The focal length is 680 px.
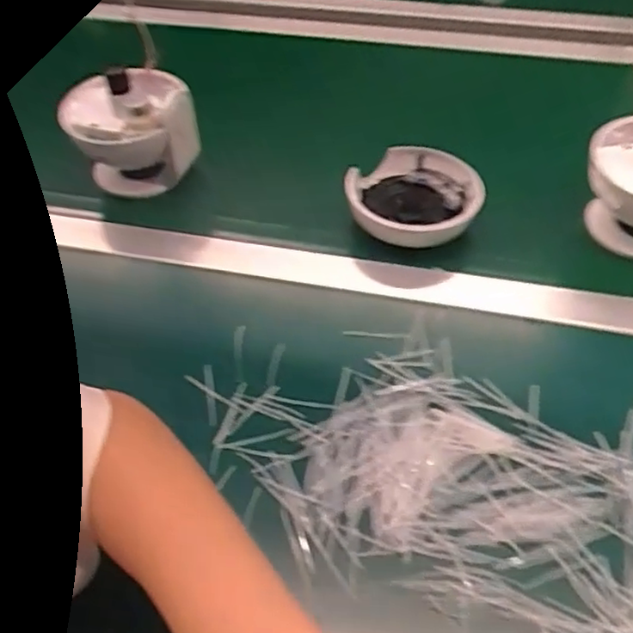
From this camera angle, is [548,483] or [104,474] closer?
[104,474]

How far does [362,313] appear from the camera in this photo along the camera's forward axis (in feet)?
1.838

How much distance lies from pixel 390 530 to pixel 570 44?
2.295 feet

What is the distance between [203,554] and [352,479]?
0.180 metres

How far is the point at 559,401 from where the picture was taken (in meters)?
0.510

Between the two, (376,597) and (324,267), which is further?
(324,267)

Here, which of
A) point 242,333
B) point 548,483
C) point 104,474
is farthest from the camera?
point 242,333

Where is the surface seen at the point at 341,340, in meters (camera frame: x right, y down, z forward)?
(0.020, 0.019, 0.539)

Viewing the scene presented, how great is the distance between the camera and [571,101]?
88.9 centimetres

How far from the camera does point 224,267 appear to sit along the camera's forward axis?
604mm

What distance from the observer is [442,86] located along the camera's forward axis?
35.49 inches

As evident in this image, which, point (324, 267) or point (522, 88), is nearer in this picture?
point (324, 267)

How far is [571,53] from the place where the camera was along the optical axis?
857mm

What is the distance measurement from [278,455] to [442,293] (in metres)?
0.202

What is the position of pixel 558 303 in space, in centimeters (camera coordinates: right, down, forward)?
(19.8, -1.1, 55.3)

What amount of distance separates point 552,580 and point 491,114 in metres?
0.684

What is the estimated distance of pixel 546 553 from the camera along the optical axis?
420 mm

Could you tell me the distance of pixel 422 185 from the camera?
0.643 m

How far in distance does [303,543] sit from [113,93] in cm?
44.8

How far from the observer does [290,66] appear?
940 millimetres

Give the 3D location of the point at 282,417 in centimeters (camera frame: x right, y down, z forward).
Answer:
(-2.5, 7.4, 49.3)

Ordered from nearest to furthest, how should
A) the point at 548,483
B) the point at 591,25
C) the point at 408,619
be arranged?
1. the point at 408,619
2. the point at 548,483
3. the point at 591,25

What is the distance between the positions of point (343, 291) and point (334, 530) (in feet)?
0.706
